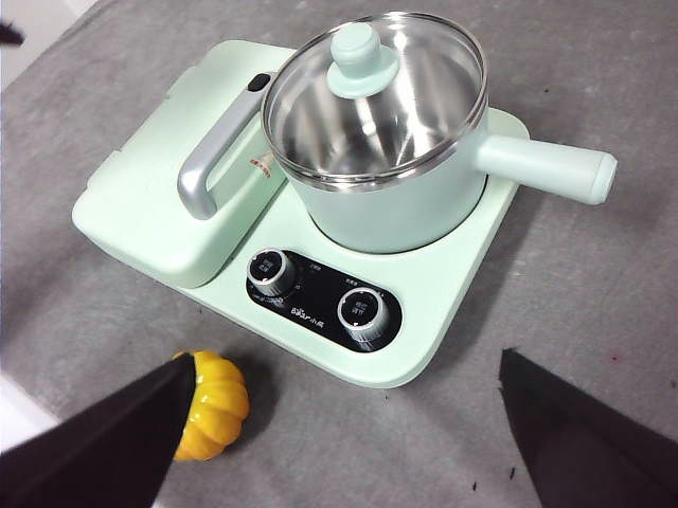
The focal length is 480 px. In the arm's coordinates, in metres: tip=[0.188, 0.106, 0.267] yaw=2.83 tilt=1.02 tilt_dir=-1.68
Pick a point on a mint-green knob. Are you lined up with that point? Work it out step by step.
Mint-green knob: at (366, 66)
Going straight down, the gripper lands at: (460, 507)
Error right in the image ≈ -0.008 m
Error up in the image ≈ 0.222 m
Image right, in the arm's axes = (cos(yaw), sin(yaw)) = (cos(2.83), sin(2.83)) = (-0.952, 0.307)
Image up, in the arm's axes = (-sin(yaw), cos(yaw)) = (-0.307, -0.952)
Move = error right * image right + error up * image up = -0.008 * (-0.952, 0.307) + 0.222 * (-0.307, -0.952) = (-0.061, -0.214) m
Target = tip + move = (0.188, 0.106) + (-0.061, -0.214) = (0.127, -0.108) m
Distance to move = sqrt((-0.061)^2 + (-0.214)^2) = 0.223 m
Lined up (within 0.02 m)? 0.223 >= 0.02, so no
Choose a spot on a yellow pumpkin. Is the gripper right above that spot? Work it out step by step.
Yellow pumpkin: at (219, 404)
Going straight down, the gripper lands at: (460, 507)
Error right in the image ≈ -0.157 m
Error up in the image ≈ 0.064 m
Image right, in the arm's axes = (cos(yaw), sin(yaw)) = (cos(2.83), sin(2.83)) = (-0.952, 0.307)
Image up, in the arm's axes = (-sin(yaw), cos(yaw)) = (-0.307, -0.952)
Move = error right * image right + error up * image up = -0.157 * (-0.952, 0.307) + 0.064 * (-0.307, -0.952) = (0.130, -0.109) m
Target = tip + move = (0.188, 0.106) + (0.130, -0.109) = (0.318, -0.003) m
Distance to move = sqrt(0.130^2 + (-0.109)^2) = 0.170 m
Lined up (within 0.02 m)? 0.170 >= 0.02, so no
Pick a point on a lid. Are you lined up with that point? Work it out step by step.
Lid: at (373, 103)
Going straight down, the gripper lands at: (460, 507)
Error right in the image ≈ -0.009 m
Error up in the image ≈ 0.213 m
Image right, in the arm's axes = (cos(yaw), sin(yaw)) = (cos(2.83), sin(2.83)) = (-0.952, 0.307)
Image up, in the arm's axes = (-sin(yaw), cos(yaw)) = (-0.307, -0.952)
Move = error right * image right + error up * image up = -0.009 * (-0.952, 0.307) + 0.213 * (-0.307, -0.952) = (-0.057, -0.206) m
Target = tip + move = (0.188, 0.106) + (-0.057, -0.206) = (0.131, -0.100) m
Distance to move = sqrt((-0.057)^2 + (-0.206)^2) = 0.214 m
Lined up (within 0.02 m)? 0.214 >= 0.02, so no
